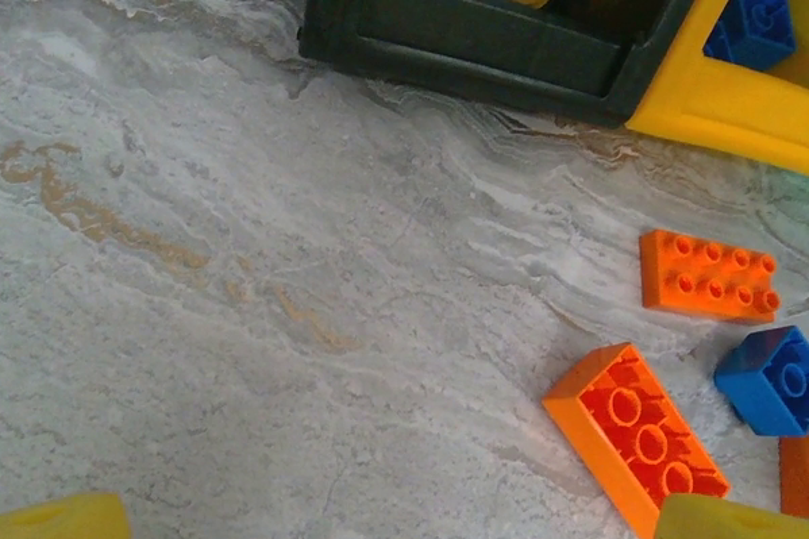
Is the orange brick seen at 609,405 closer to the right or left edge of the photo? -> Right
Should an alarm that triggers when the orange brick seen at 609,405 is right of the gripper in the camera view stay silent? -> No
